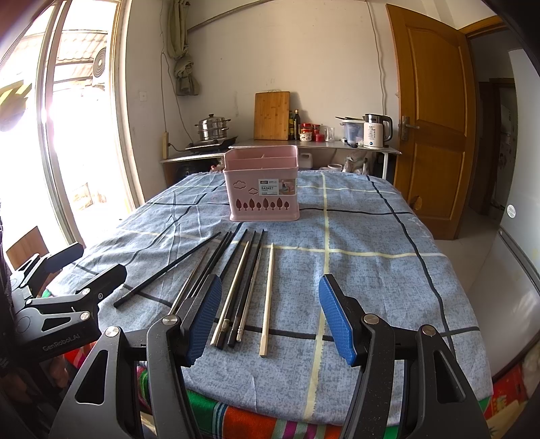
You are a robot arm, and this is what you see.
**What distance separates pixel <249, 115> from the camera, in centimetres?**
167.8 centimetres or so.

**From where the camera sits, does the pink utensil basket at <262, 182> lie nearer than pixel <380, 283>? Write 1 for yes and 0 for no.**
0

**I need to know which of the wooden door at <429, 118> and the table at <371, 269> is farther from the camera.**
The wooden door, I'd say.

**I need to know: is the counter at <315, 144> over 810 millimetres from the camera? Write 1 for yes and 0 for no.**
1

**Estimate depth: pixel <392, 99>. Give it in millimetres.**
Roughly 1288 millimetres.

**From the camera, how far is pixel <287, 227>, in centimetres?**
Roughly 39.3 centimetres from the viewpoint.

